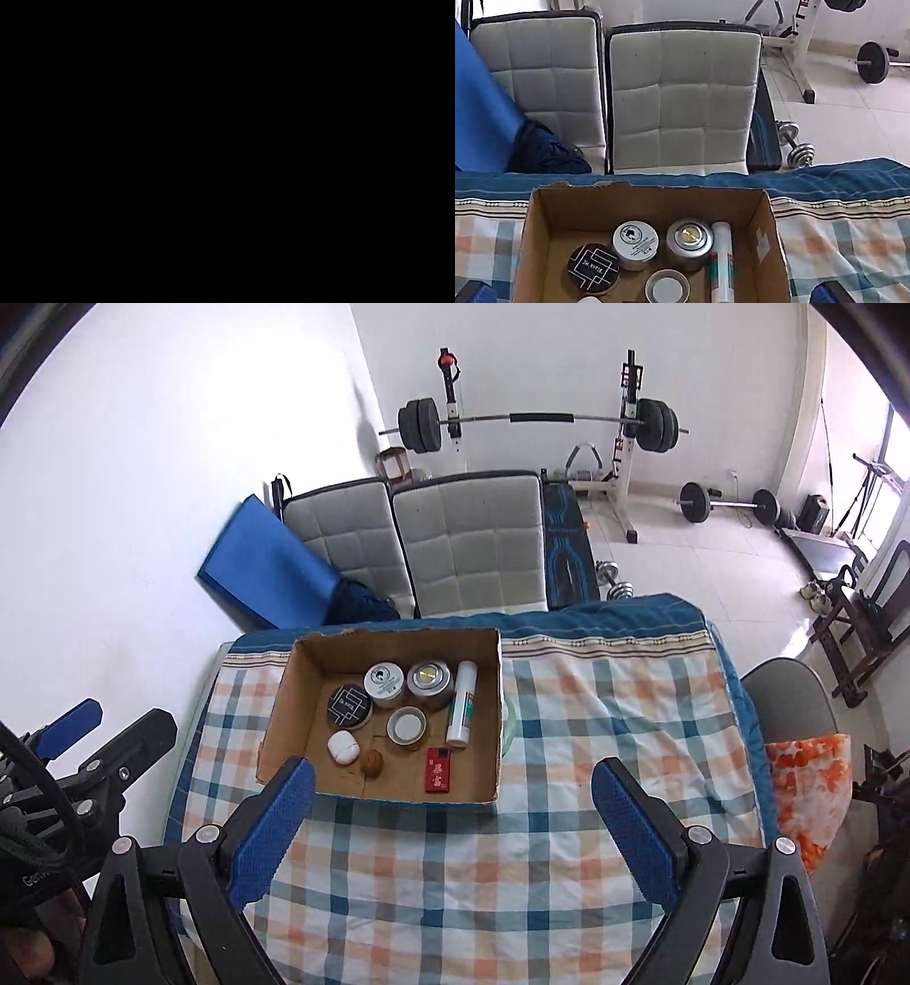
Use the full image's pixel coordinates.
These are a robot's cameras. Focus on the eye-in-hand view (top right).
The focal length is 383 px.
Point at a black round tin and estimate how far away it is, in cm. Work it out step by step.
Location: (593, 267)
Edge pixels: (566, 269), (619, 269)
Size in pixels = 619 − 566 = 53 px
Physical size ≈ 7.5 cm
Depth = focal length × physical size / size in pixels = 383 × 7.5 / 53 = 54.2 cm
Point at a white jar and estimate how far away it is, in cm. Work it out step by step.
Location: (635, 241)
Edge pixels: (624, 222), (647, 262)
Size in pixels = √((647 − 624)² + (262 − 222)²) = 46 px
Physical size ≈ 7.0 cm
Depth = focal length × physical size / size in pixels = 383 × 7.0 / 46 = 58.3 cm
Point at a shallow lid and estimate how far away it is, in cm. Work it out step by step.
Location: (668, 289)
Edge pixels: (647, 280), (687, 300)
Size in pixels = √((687 − 647)² + (300 − 280)²) = 45 px
Physical size ≈ 6.4 cm
Depth = focal length × physical size / size in pixels = 383 × 6.4 / 45 = 54.5 cm
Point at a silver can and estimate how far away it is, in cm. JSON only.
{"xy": [688, 241], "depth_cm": 53.6}
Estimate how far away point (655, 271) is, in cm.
56.1
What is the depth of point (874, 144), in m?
1.84
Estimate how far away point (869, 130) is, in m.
1.91
